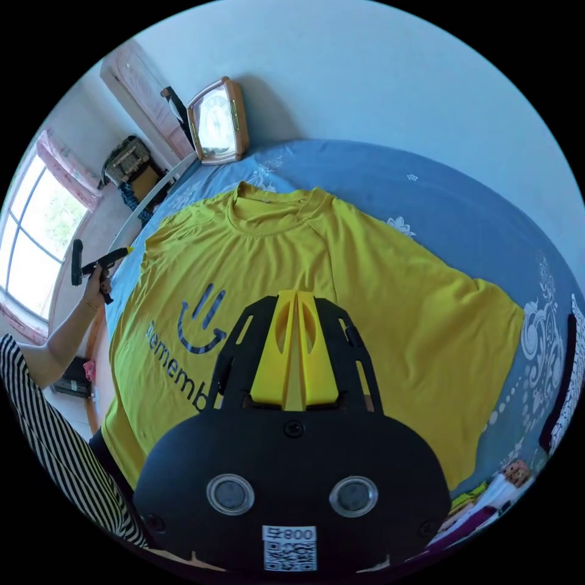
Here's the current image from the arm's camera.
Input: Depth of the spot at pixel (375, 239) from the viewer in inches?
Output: 9.8 in.
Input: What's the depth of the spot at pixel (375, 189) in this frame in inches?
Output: 11.6 in.
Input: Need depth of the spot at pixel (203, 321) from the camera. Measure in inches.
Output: 12.0 in.
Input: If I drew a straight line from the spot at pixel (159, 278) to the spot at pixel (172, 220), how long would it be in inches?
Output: 12.1 in.
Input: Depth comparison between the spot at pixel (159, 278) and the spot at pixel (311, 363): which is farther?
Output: The spot at pixel (159, 278).
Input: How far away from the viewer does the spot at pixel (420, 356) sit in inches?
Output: 7.0 in.
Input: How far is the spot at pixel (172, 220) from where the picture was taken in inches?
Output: 21.6 in.
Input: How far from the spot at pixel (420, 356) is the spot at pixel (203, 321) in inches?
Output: 14.4 in.
